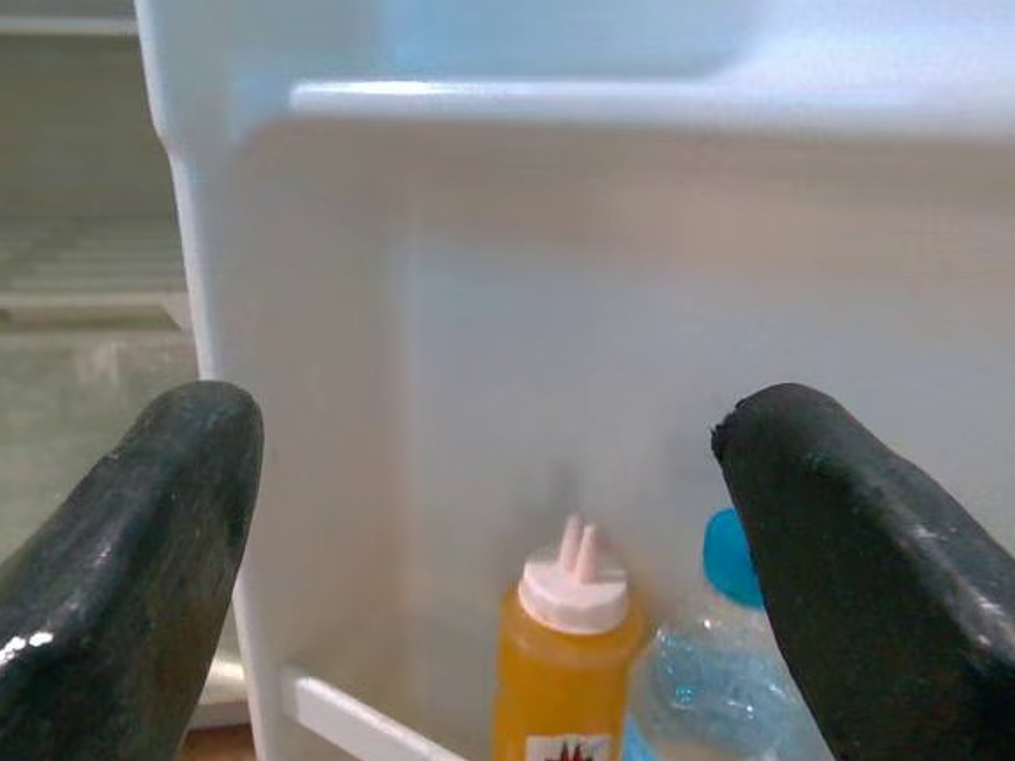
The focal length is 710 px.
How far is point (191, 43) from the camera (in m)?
0.172
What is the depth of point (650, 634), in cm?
22.7
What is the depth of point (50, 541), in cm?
6.3
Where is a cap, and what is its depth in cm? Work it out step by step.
Pixel: (574, 587)
Edge pixels: (543, 551), (615, 627)
Apparent size = sqrt((615 - 543)^2 + (627 - 551)^2) = 105 px
Actual size ≈ 3.2 cm
Depth = focal length * actual size / apparent size = 710 * 3.2 / 105 = 21.6 cm
